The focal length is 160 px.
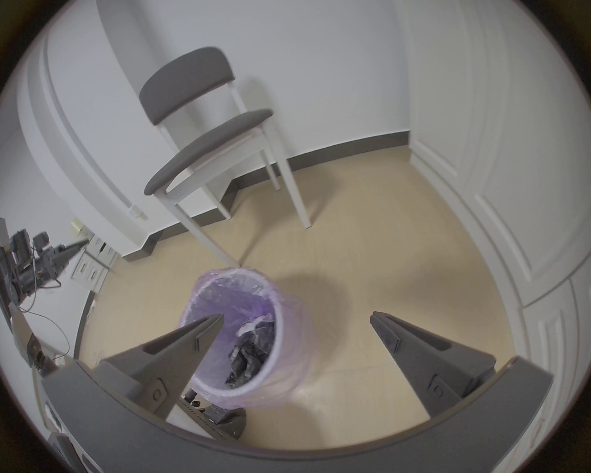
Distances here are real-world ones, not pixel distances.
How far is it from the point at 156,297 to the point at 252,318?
0.77m

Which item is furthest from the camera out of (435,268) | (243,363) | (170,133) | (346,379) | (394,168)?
(394,168)

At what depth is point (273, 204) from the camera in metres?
0.82

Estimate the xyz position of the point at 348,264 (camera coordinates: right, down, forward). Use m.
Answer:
(0.170, 0.088, 0.487)

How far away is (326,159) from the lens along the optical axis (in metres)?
0.89

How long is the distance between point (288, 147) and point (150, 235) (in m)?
1.25

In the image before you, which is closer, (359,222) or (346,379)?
(346,379)

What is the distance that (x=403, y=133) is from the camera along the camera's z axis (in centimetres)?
72.7

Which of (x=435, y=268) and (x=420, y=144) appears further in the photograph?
(x=420, y=144)

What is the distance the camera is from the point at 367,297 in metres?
0.41

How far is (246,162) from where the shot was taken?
2.995 feet

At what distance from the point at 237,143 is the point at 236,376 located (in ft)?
1.61

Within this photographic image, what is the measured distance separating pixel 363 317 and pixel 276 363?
0.947 ft

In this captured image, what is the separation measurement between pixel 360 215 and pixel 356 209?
3.5 cm

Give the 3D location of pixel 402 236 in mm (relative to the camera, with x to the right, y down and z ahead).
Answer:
(363, -2, 477)

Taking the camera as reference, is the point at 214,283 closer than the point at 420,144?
Yes

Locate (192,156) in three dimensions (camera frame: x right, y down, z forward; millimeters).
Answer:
(-236, -185, 303)

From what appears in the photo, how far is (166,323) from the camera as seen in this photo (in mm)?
561

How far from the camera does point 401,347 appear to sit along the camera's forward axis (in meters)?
0.06

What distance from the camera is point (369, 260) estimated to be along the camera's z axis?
1.549 ft

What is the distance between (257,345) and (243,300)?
10.9 cm

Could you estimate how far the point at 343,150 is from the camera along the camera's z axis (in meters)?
0.85

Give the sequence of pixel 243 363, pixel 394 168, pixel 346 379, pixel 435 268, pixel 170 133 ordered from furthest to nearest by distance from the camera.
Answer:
pixel 394 168, pixel 170 133, pixel 435 268, pixel 346 379, pixel 243 363
